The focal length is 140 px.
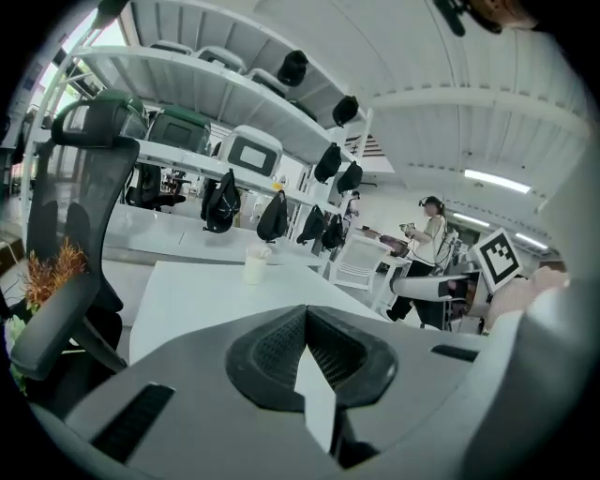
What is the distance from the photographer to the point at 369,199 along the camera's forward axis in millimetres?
4310

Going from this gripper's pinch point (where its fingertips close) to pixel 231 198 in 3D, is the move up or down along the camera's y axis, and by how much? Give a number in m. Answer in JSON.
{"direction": "up", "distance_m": 0.218}

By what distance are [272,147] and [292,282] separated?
67.1cm

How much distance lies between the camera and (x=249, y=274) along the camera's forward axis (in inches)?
16.53

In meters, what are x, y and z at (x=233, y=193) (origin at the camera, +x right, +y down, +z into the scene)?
(-0.286, -0.186, 0.541)

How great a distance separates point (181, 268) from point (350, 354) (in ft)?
1.62

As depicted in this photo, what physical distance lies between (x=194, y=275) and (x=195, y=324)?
19.1 centimetres

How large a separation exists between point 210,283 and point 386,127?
10.263 ft

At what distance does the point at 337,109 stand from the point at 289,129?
341 millimetres

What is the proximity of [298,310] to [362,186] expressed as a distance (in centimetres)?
516.2

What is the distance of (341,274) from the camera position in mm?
1246

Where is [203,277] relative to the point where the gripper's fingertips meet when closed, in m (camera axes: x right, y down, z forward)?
(-0.302, 0.065, 0.254)

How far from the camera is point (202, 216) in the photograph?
6.803 ft

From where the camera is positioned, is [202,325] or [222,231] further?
[222,231]

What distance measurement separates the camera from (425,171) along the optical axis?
252.5 cm

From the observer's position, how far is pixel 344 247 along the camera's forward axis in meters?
1.17

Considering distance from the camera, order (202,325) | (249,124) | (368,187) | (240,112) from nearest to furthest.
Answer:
1. (202,325)
2. (240,112)
3. (249,124)
4. (368,187)

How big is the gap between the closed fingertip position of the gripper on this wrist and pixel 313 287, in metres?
0.46

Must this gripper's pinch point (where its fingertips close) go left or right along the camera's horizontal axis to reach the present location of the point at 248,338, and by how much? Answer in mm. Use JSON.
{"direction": "left", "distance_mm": 34}

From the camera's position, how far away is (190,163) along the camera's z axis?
1.414ft

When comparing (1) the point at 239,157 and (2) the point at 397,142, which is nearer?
(1) the point at 239,157

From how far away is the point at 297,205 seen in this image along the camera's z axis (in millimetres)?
1503

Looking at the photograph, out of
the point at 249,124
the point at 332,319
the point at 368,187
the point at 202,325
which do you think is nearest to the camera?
the point at 332,319

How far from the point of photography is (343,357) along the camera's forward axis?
6.5 cm

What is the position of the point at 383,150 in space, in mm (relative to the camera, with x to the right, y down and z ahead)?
(1617, -1757, 2336)

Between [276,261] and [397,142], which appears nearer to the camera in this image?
[276,261]

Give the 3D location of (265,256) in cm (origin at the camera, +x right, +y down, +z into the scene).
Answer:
(-11.2, 5.5, 41.8)
